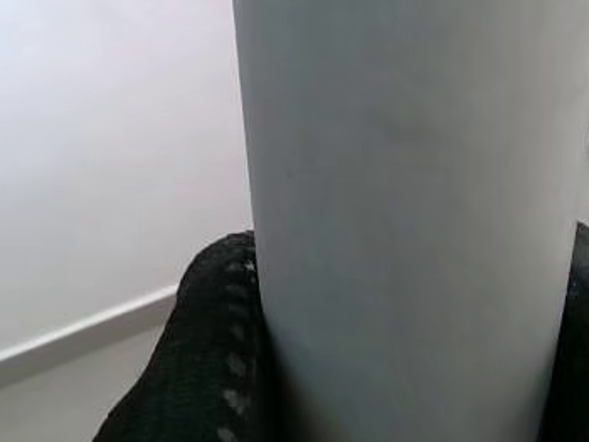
What distance separates the spot at (566,234) from the spot at (419,279)? Use centimeters.
about 1.6 centimeters
is the camera less than 4 centimeters away from the spot at (492,358)
no
From the viewpoint of this shot, is the spot at (283,136) under 3 centimeters away?
no
Estimate the distance from the camera to the spot at (436,249). Use centimeters.
about 6.0 centimeters
What's the distance to the spot at (573,26) from the camera position? Use centimeters.
about 5.6 centimeters
